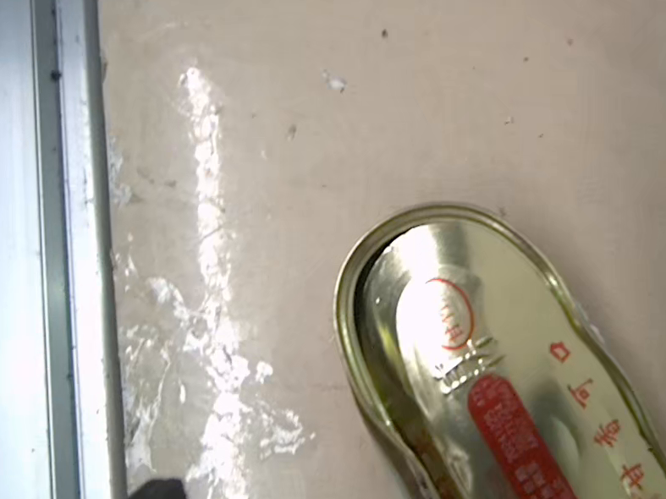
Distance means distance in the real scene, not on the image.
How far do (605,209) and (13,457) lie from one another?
0.704 feet

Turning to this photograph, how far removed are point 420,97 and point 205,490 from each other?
5.74 inches

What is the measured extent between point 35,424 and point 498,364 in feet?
0.506

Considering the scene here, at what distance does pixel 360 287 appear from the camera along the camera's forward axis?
0.561ft

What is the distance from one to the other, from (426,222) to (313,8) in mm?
103

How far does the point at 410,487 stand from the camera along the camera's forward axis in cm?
18.3

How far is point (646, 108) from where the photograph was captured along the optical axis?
0.197 metres

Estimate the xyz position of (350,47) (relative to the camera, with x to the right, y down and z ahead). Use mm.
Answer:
(8, -73, 217)

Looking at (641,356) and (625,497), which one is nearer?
(625,497)

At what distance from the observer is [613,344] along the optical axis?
191mm

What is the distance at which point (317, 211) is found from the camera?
213 millimetres

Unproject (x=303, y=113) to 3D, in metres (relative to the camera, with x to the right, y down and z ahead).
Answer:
(-0.009, -0.048, 0.217)

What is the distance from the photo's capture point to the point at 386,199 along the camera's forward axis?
0.209 metres

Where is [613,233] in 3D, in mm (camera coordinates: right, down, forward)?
(104, -5, 195)

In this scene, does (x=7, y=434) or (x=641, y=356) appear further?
(x=7, y=434)

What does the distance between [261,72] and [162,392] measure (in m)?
0.111

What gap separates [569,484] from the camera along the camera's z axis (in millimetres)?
153

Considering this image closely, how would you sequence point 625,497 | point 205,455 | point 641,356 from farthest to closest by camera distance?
point 205,455, point 641,356, point 625,497

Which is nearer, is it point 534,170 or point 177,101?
point 534,170

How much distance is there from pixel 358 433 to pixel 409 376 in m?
0.045

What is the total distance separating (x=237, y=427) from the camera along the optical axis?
209 millimetres

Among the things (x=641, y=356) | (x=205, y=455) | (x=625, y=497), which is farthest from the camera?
(x=205, y=455)

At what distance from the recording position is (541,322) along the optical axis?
15.8 centimetres
